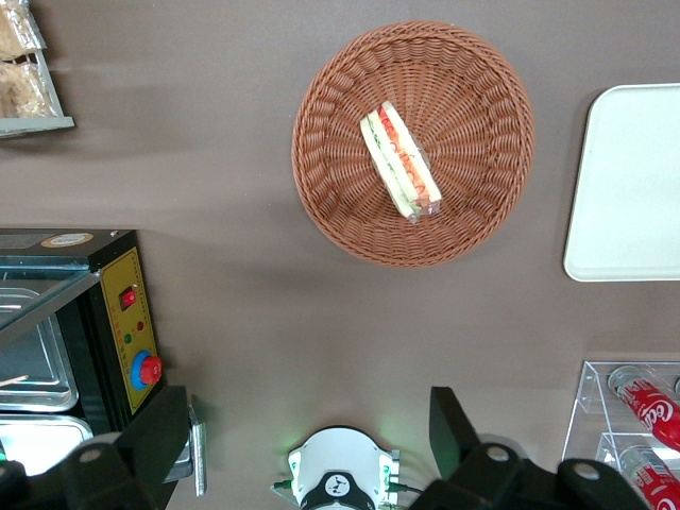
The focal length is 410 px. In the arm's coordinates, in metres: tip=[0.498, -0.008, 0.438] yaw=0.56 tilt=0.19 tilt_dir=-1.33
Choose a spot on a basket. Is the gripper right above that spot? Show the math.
Basket: pixel (340, 213)
Where the gripper would land: (349, 193)
Offset right in the image ≈ -0.014 m
Offset up in the image ≈ -0.026 m
Image right, in the arm's axes = (cos(yaw), sin(yaw)) = (cos(0.56), sin(0.56)) = (0.847, 0.531)
Image up, in the arm's axes = (-sin(yaw), cos(yaw)) = (-0.531, 0.847)
Move = offset right * image right + offset up * image up = -0.014 * (0.847, 0.531) + (-0.026) * (-0.531, 0.847) = (0.002, -0.029) m
New position = tip + move = (0.498, -0.008) + (0.002, -0.029) = (0.500, -0.037) m
Distance to move = sqrt(0.002^2 + (-0.029)^2) = 0.029 m
Lined up (within 0.02 m)? 0.029 >= 0.02, so no
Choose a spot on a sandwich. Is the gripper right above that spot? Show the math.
Sandwich: pixel (401, 162)
Where the gripper would land: (349, 193)
Offset right in the image ≈ 0.062 m
Offset up in the image ≈ 0.051 m
Image right, in the arm's axes = (cos(yaw), sin(yaw)) = (cos(0.56), sin(0.56)) = (0.847, 0.531)
Image up, in the arm's axes = (-sin(yaw), cos(yaw)) = (-0.531, 0.847)
Move = offset right * image right + offset up * image up = 0.062 * (0.847, 0.531) + 0.051 * (-0.531, 0.847) = (0.025, 0.076) m
New position = tip + move = (0.498, -0.008) + (0.025, 0.076) = (0.523, 0.068) m
Distance to move = sqrt(0.025^2 + 0.076^2) = 0.080 m
Lined up (within 0.02 m)? 0.080 >= 0.02, so no
